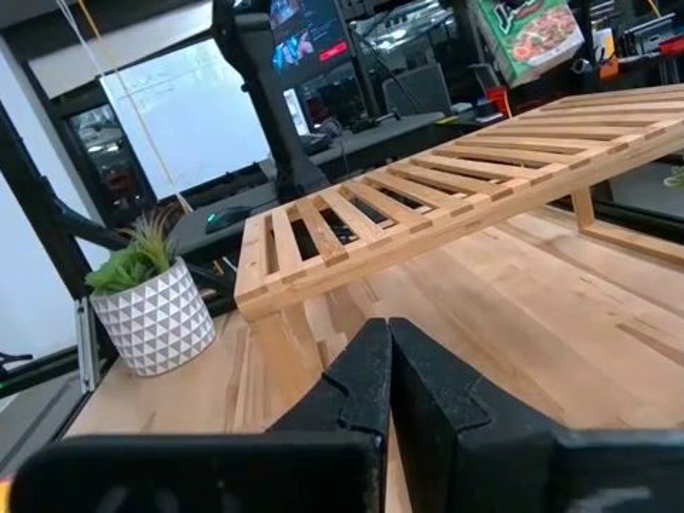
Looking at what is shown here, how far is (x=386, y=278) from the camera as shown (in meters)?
0.665

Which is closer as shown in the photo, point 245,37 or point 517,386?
point 517,386

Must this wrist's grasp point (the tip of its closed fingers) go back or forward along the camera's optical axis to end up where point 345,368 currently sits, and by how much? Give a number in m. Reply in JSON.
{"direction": "back", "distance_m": 0.032}

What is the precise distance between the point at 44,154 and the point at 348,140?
2.461 metres

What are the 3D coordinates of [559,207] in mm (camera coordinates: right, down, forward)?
(326, -74, 689)

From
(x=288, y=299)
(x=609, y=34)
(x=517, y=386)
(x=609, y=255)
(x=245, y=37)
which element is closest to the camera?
(x=288, y=299)

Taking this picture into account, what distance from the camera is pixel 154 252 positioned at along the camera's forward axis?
0.629m

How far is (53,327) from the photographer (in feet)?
7.897

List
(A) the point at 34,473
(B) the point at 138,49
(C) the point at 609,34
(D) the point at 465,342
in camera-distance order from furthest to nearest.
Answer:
1. (B) the point at 138,49
2. (C) the point at 609,34
3. (D) the point at 465,342
4. (A) the point at 34,473

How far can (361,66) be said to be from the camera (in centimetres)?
120.4

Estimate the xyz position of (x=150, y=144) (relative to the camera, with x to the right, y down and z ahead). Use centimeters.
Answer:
(-129.0, -75.3, 312.7)

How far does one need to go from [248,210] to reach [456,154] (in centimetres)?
79.0

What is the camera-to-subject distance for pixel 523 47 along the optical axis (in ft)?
1.543

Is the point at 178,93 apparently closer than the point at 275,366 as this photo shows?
No

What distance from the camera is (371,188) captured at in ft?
1.394

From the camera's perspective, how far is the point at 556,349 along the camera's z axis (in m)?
0.395

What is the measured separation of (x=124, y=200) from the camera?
3301 mm

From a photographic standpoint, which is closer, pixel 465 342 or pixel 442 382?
pixel 442 382

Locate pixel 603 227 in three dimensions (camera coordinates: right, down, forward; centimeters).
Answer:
(32.3, -3.6, 56.6)

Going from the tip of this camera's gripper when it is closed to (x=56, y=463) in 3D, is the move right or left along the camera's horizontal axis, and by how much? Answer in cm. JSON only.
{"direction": "left", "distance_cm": 3.4}

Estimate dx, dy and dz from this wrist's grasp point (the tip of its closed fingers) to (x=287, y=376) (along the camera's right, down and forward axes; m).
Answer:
(-0.047, 0.058, 0.185)

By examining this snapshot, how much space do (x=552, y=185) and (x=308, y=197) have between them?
26.1 centimetres

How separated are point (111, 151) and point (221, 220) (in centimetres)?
248.6

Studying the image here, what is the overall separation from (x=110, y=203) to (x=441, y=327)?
3.339 meters

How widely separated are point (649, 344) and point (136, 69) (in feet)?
10.817

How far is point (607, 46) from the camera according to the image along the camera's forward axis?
93.56 inches

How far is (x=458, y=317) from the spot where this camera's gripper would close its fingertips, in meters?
0.411
